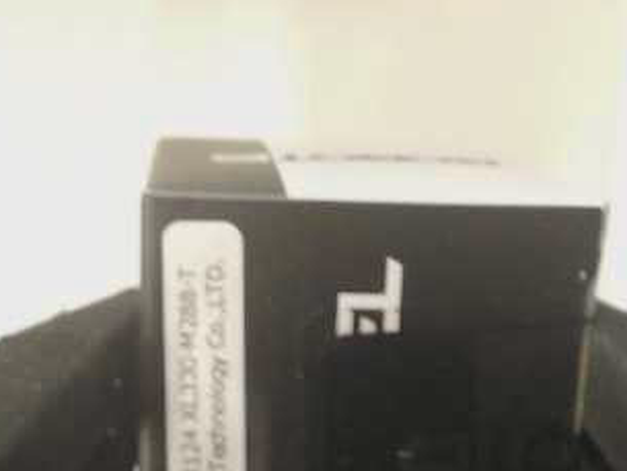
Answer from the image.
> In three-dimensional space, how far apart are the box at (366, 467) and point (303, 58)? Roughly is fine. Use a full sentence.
The distance of the box at (366, 467) from point (303, 58) is about 5 inches.
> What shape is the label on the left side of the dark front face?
A long rectangle with rounded corners
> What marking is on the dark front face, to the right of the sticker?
A white angular logo
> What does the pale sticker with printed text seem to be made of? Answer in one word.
Paper
